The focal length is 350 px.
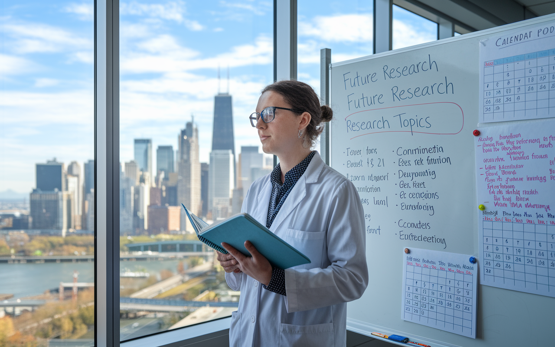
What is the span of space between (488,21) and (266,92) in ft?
10.3

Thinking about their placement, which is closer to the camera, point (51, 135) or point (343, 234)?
point (343, 234)

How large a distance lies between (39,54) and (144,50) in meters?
1.02

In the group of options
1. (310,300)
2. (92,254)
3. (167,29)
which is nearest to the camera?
(310,300)

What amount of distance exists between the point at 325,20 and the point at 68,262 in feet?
7.57

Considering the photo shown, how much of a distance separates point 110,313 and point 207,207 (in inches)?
61.3

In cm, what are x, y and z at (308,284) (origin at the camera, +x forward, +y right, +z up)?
(99, 9, -31)

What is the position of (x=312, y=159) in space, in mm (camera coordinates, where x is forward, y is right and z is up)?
(1278, 128, 50)

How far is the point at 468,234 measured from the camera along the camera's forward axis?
1410 mm

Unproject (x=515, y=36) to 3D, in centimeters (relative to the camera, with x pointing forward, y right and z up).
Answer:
(131, 90, 51)

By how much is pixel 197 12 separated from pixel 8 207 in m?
2.91

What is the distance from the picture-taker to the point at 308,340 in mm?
1069

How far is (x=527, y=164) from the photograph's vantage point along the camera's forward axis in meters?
1.27

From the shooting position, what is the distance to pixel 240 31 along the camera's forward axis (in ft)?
10.1

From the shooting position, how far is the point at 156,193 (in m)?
2.50

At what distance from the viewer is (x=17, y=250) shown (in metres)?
1.46

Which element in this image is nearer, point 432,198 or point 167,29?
point 432,198

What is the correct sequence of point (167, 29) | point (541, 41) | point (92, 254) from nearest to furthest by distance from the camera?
1. point (541, 41)
2. point (92, 254)
3. point (167, 29)

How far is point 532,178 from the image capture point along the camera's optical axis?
1256 mm

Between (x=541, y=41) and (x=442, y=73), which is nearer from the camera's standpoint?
(x=541, y=41)

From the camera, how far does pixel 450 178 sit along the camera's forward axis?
1476mm

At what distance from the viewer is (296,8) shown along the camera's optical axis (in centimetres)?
227

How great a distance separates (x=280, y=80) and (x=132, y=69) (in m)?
0.98
